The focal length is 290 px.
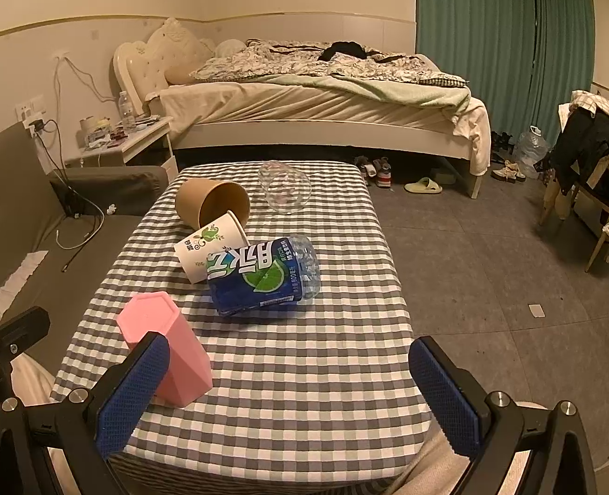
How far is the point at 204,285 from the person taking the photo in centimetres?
33.3

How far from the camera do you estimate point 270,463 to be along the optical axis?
0.593 feet

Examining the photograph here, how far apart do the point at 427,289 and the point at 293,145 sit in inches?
46.85

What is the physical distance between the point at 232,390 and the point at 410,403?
16.3 centimetres

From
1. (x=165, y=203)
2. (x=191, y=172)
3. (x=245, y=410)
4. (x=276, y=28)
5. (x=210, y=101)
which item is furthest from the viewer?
(x=276, y=28)

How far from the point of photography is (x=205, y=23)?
2.115 metres

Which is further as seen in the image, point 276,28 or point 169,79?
point 276,28

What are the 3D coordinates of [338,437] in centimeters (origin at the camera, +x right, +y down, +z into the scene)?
(3.0, 15.7, 20.0)

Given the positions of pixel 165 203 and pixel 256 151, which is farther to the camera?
pixel 256 151

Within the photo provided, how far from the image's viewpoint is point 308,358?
10.33 inches

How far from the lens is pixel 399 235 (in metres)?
1.255

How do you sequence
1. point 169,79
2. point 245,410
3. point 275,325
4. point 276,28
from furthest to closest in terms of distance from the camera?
1. point 276,28
2. point 169,79
3. point 275,325
4. point 245,410

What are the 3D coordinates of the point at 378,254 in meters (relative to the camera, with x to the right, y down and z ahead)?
(0.100, 0.010, 0.379)

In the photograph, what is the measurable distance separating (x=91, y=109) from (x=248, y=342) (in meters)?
1.536

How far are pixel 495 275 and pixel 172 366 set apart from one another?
127.7 centimetres

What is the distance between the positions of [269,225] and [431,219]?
1174mm

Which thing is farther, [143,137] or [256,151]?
[256,151]

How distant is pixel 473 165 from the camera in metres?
1.411

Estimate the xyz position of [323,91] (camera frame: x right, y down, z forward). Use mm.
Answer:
(102, -783, 1291)

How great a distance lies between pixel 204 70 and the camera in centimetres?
139.8

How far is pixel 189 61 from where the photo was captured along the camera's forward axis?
1736 millimetres

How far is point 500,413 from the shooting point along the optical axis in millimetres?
57

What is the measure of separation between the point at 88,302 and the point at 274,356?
0.580m
